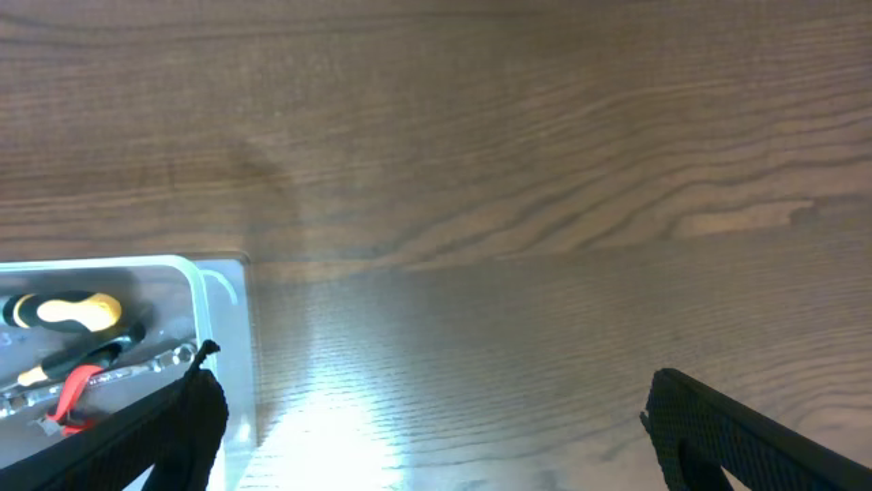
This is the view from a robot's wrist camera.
Distance from the fingertips to the container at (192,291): 31.7 cm.
Relative to the gripper, the screwdriver at (76,313) is on the left.
Measured along the approach axis, the fingertips are short of the screwdriver at (76,313) by 19.4 cm.
